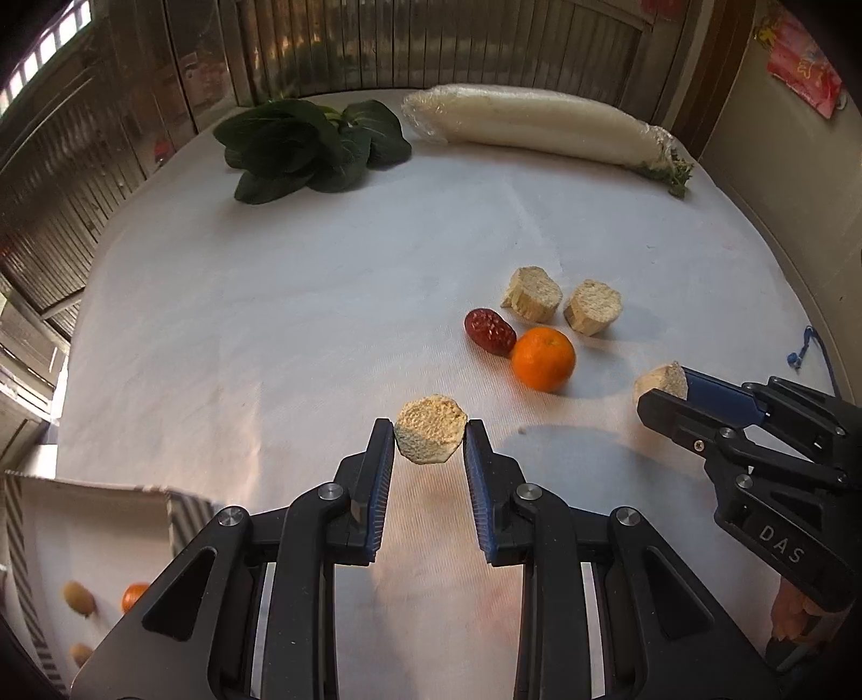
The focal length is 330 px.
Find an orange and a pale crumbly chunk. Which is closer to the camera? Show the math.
Orange: at (543, 356), depth ≈ 14.8 cm
Pale crumbly chunk: at (429, 426), depth ≈ 11.8 cm
Compare the depths: 11.8 < 14.8
Answer: pale crumbly chunk
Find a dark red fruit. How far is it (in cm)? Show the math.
Location: (486, 327)
Endpoints: (479, 345), (502, 318)
Apparent size = √((502 − 479)² + (345 − 318)²) = 35 px
True size ≈ 1.9 cm
Depth = focal length × true size / apparent size = 330 × 1.9 / 35 = 17.9 cm
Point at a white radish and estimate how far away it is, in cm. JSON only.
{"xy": [495, 115], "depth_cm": 24.3}
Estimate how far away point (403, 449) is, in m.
0.116
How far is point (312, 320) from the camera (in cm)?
17.9
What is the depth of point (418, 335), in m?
0.177
